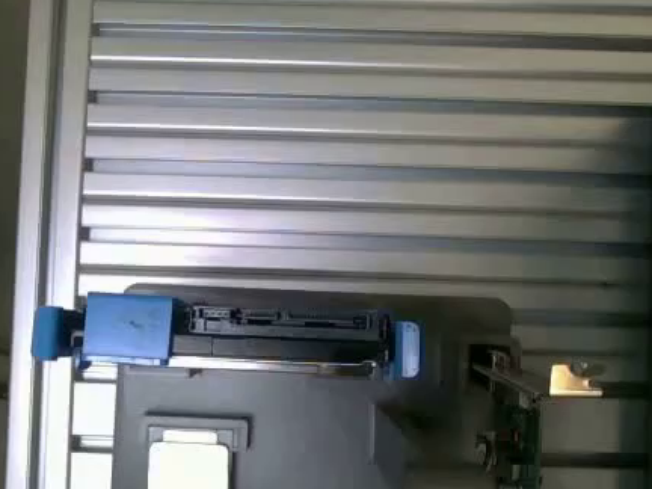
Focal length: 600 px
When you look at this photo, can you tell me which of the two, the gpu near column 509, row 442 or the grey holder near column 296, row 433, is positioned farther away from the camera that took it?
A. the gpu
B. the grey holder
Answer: B. the grey holder
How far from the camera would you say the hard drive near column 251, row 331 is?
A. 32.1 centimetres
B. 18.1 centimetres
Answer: B. 18.1 centimetres
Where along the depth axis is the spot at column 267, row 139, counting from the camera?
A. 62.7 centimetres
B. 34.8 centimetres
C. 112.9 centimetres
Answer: B. 34.8 centimetres
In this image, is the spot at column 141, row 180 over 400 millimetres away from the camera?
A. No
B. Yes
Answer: A. No
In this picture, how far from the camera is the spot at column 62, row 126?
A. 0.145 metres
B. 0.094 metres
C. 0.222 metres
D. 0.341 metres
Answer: D. 0.341 metres
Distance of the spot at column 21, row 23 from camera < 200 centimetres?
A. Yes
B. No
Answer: A. Yes
